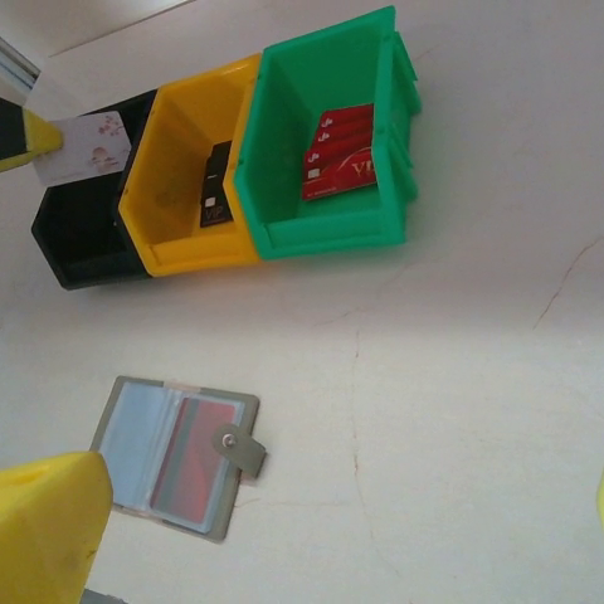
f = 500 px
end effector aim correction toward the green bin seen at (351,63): 0.1 inches to the left and 2.6 inches up
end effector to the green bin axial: 15.0 inches
